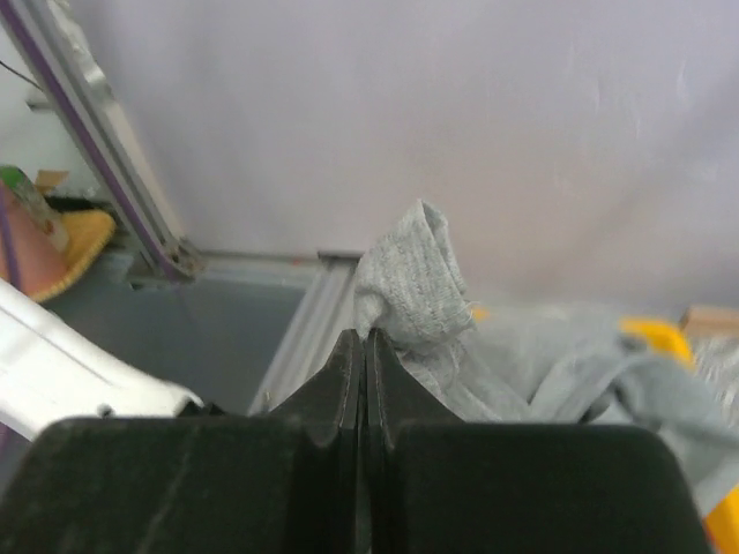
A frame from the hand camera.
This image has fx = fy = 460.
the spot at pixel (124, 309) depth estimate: 0.555m
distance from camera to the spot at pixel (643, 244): 0.440m
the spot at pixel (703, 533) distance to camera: 0.030m
